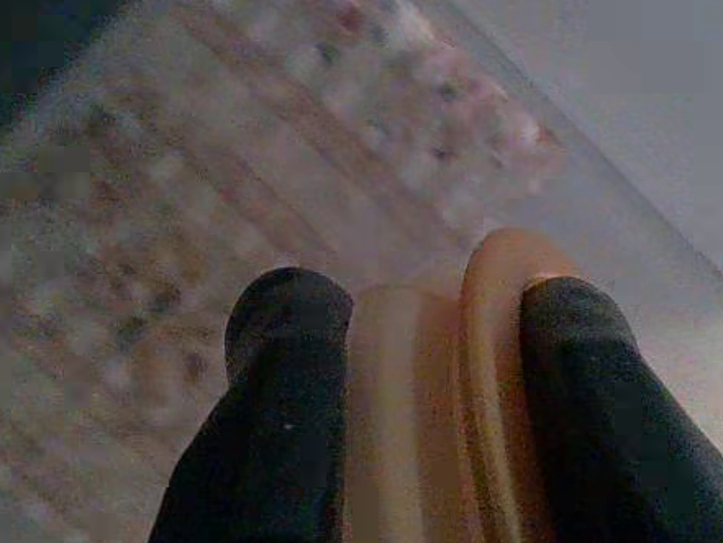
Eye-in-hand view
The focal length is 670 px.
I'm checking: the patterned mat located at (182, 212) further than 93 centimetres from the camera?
No.
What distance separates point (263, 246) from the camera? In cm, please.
65 centimetres.
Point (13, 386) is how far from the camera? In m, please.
0.65 metres.
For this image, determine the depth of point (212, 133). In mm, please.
643 millimetres.
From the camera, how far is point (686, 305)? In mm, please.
657 millimetres.
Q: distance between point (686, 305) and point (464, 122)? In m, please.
0.29 metres.
